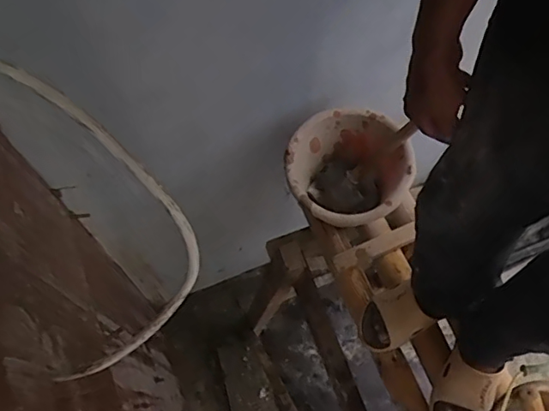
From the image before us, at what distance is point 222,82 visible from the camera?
968mm

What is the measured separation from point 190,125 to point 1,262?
0.48 metres

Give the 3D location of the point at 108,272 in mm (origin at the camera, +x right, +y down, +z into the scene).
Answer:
(-435, 178, 1390)

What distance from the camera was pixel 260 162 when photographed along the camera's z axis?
4.162 ft

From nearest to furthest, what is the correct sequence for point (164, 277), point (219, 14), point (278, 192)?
point (219, 14)
point (278, 192)
point (164, 277)

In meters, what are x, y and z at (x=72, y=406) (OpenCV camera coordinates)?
(-0.264, 0.264, 0.688)

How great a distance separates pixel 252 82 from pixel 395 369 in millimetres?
624

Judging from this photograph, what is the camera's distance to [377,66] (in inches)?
42.73

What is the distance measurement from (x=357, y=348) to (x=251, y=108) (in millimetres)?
1155

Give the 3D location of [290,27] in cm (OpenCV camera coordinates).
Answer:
(2.9, -31.1, 92.9)

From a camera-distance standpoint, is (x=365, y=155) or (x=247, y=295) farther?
(x=247, y=295)

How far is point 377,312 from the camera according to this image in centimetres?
102.2

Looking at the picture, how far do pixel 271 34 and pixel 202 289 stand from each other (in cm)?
113.3

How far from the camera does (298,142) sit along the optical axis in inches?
41.66

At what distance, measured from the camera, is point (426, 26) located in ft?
1.65

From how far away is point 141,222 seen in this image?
128.3cm

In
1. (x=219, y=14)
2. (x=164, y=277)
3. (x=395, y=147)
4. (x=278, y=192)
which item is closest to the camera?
(x=219, y=14)

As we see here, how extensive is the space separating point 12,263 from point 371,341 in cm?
64.3

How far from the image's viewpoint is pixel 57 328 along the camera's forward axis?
768 millimetres

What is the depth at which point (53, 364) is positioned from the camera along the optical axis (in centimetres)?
67.9

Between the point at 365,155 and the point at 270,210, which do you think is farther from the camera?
the point at 270,210

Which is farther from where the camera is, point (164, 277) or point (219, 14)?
point (164, 277)

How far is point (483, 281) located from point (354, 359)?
1.06 metres
